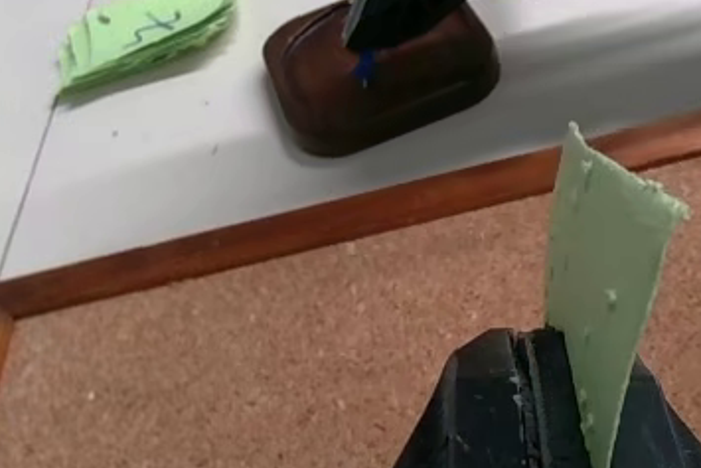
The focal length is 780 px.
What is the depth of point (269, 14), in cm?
37.8
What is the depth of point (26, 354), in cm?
26.5
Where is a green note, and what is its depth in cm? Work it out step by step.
Position in the image: (123, 40)
Opposite edges: (60, 59), (236, 0)
Size in pixels = sqrt((236 - 60)^2 + (59 - 0)^2) = 186 px
Physical size: about 8.9 cm
Distance = focal length * physical size / size in pixels = 780 * 8.9 / 186 = 37.3 cm
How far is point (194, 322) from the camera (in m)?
0.259
